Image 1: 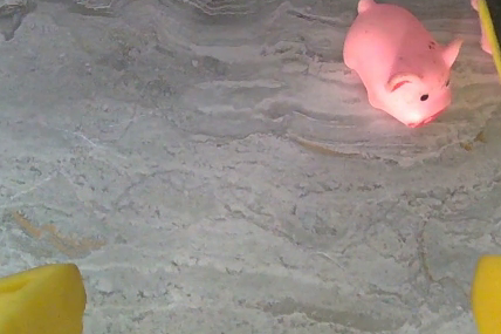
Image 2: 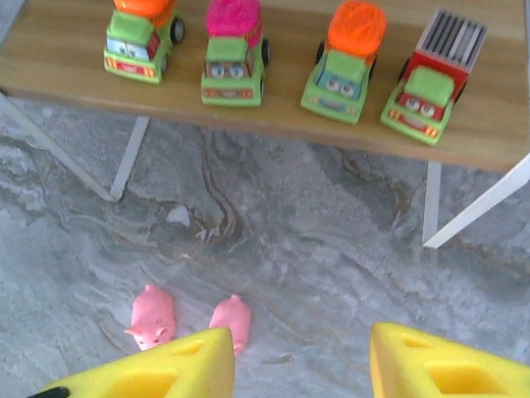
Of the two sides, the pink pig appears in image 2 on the left.
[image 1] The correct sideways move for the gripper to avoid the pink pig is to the left.
